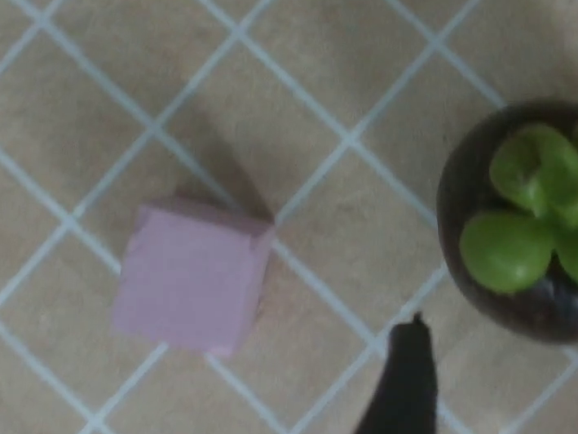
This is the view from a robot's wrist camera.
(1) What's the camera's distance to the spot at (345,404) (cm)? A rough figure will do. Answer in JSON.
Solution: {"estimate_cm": 24}
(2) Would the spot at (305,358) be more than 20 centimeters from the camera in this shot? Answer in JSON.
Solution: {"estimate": true}
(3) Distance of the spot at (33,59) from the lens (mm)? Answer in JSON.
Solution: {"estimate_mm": 248}
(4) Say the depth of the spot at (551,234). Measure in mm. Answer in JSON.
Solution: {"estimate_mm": 172}
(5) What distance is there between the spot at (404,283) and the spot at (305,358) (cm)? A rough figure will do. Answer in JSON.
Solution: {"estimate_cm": 4}
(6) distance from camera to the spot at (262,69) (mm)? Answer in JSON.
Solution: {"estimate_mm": 239}
